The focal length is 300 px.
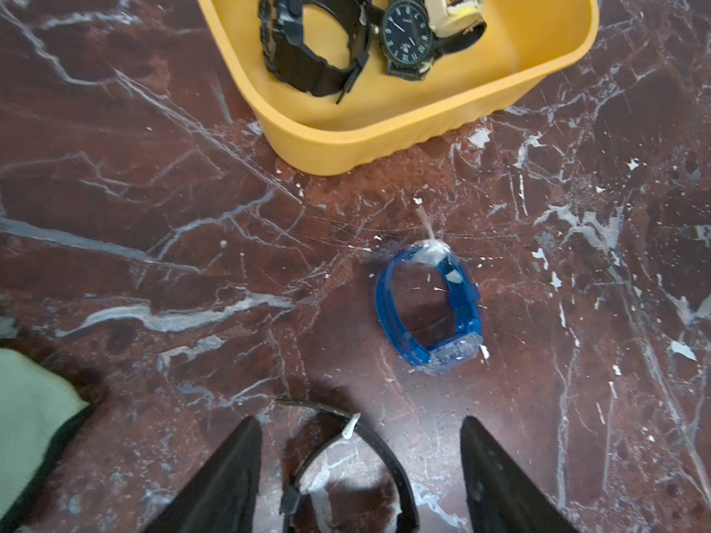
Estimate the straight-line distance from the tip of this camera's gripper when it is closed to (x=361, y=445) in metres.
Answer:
0.110

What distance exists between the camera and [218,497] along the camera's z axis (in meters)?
0.068

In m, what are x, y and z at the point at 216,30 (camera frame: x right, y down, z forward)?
(-0.065, -0.104, 0.142)

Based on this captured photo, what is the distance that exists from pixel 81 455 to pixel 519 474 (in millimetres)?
213

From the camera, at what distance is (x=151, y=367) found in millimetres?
175

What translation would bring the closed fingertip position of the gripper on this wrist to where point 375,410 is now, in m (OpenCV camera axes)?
(0.010, 0.037, 0.099)

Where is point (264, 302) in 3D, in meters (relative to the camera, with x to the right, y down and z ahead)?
(-0.058, 0.021, 0.192)

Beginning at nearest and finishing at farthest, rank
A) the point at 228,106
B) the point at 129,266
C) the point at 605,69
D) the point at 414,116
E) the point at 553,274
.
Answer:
the point at 414,116, the point at 129,266, the point at 228,106, the point at 553,274, the point at 605,69

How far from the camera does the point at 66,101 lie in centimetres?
18.8

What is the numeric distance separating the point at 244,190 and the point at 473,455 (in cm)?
18.5

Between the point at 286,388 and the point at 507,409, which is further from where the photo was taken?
the point at 507,409

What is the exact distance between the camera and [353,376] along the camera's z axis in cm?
19.5

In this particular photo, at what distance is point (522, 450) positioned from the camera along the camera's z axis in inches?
8.20

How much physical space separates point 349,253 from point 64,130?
0.612 ft

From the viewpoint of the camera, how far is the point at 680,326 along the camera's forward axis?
0.250 meters

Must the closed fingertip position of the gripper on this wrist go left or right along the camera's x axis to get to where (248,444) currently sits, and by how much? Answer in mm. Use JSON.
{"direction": "left", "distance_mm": 32}

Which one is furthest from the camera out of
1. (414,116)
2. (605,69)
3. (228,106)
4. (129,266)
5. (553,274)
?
(605,69)

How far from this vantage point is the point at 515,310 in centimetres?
22.4

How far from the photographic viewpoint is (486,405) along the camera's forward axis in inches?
8.20

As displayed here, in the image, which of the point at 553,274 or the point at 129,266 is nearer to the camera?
the point at 129,266

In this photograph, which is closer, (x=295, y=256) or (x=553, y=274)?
(x=295, y=256)

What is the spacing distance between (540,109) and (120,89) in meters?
0.320

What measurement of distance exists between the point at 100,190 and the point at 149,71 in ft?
0.266

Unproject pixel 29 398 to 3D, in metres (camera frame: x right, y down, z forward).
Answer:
(-0.161, 0.061, 0.152)

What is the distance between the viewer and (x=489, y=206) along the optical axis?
23.3 centimetres

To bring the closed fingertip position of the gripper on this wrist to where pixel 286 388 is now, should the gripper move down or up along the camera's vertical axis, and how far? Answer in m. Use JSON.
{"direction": "down", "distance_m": 0.021}

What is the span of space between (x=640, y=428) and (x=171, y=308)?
34.9 cm
